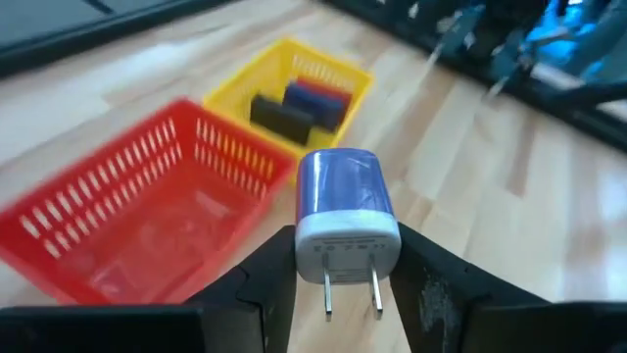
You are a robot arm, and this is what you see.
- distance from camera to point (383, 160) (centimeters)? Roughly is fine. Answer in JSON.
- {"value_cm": 34}
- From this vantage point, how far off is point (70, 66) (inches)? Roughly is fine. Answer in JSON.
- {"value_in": 13}
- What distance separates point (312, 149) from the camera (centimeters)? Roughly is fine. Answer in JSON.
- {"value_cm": 33}
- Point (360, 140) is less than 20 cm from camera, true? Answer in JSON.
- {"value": false}
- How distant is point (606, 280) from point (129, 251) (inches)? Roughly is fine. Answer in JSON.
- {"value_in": 17}
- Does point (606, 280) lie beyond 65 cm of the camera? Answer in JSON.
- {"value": false}
